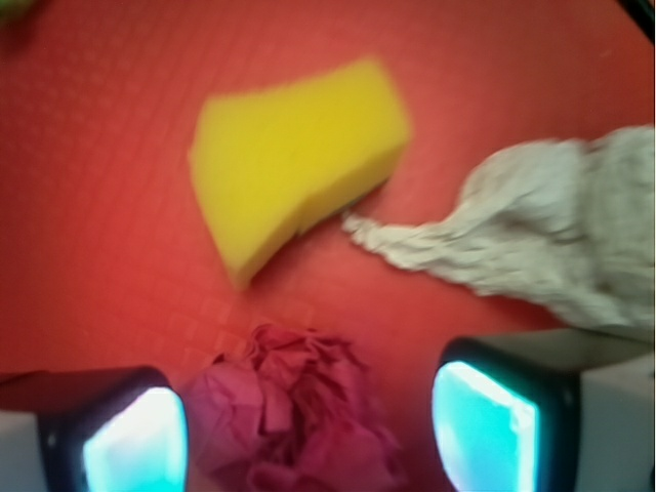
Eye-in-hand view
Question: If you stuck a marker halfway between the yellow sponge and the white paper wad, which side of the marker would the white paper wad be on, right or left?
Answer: Right

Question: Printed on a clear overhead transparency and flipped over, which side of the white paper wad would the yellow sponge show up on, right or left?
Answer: Right

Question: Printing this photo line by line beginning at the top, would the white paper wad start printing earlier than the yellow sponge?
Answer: No

